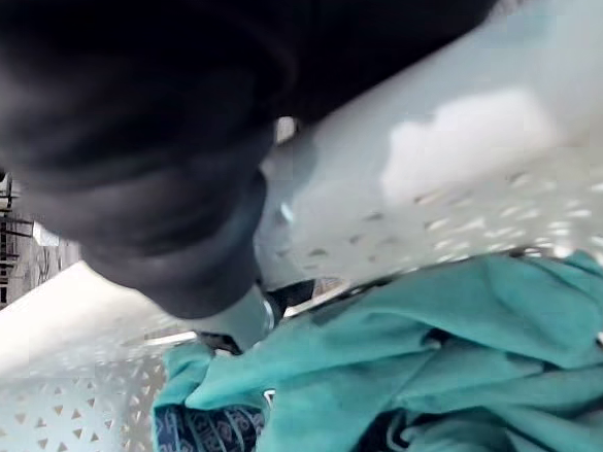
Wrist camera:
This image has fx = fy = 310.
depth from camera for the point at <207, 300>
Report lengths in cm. Its depth is about 6.8 cm.
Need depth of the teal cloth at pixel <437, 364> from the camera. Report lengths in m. 0.118 m, roughly.
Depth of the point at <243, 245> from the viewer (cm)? Depth: 6.5 cm.
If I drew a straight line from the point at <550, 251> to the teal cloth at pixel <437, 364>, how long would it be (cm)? It comes to 5.8 cm.
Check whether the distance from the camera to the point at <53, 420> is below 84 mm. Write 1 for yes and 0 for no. 0
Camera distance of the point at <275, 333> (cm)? Somewhere near 13.0 cm.
